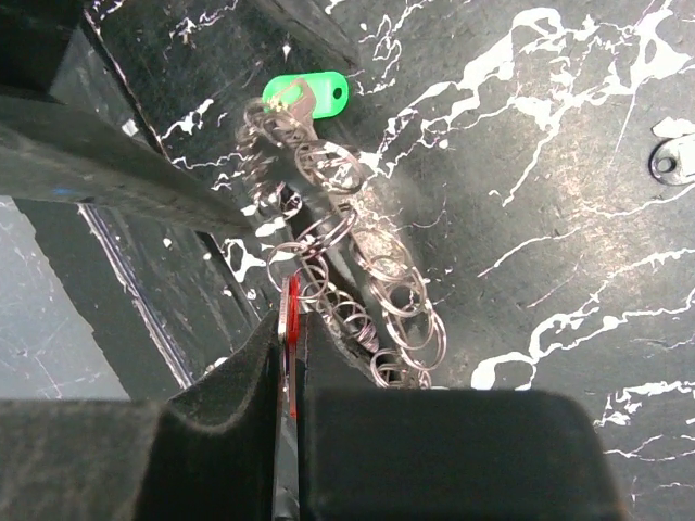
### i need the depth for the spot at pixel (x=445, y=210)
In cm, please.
The estimated depth of the spot at pixel (x=445, y=210) from the camera is 25.1 centimetres.

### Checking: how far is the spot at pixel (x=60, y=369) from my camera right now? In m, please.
In camera coordinates, the spot at pixel (x=60, y=369) has a depth of 0.344 metres.

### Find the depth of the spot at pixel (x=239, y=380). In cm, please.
The estimated depth of the spot at pixel (x=239, y=380) from the camera is 8.7 centimetres.

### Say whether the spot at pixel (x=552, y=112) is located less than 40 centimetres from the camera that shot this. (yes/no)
Yes.

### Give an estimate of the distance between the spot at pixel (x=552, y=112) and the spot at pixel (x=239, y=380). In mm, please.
The segment joining the spot at pixel (x=552, y=112) and the spot at pixel (x=239, y=380) has a length of 207 millimetres.

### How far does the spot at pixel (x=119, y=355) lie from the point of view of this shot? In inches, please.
Measured from the camera, the spot at pixel (x=119, y=355) is 12.8 inches away.

